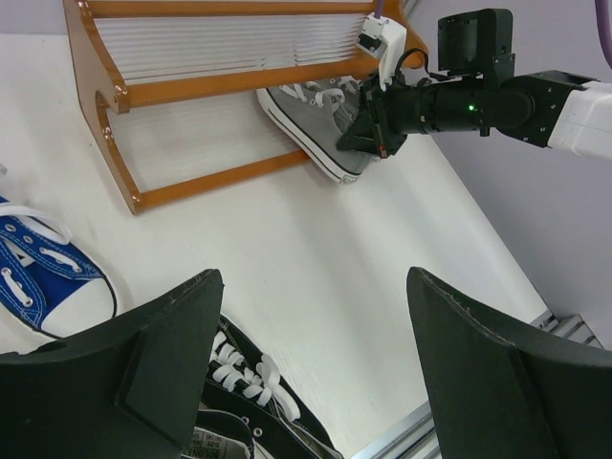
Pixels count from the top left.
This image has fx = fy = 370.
Depth comparison of the blue shoe at 49,273 and the spot at 149,132: the farther is the spot at 149,132.
The spot at 517,101 sits 35 centimetres from the camera.
The camera is separated from the spot at 231,162 by 57 centimetres.
The estimated depth of the spot at 441,263 from the camera is 64 centimetres.
The spot at 231,165 lies at roughly 56 centimetres from the camera.
For the spot at 232,396 versus the spot at 89,437, the deeper object is the spot at 232,396.
The actual distance between the blue shoe at 49,273 and the spot at 231,162 is close to 28 centimetres.
